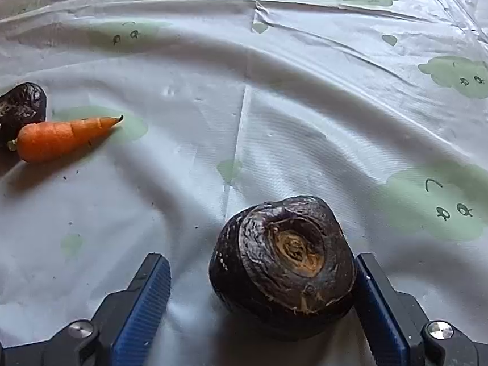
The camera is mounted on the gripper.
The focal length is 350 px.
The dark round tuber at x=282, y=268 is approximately 4.2 centimetres in width.
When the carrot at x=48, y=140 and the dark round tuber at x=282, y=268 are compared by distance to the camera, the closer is the dark round tuber.
